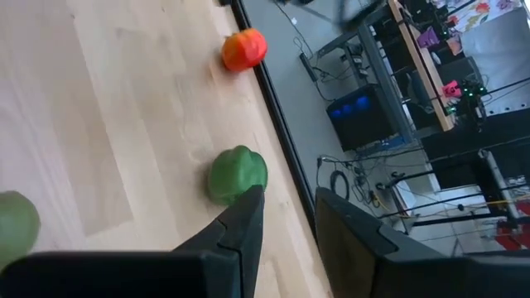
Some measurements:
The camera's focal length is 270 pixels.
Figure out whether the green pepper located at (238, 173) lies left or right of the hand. left
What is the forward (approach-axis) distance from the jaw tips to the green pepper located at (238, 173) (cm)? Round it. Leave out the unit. 22
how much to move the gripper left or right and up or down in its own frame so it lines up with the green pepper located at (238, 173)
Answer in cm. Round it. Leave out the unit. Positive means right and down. (-5, 9)
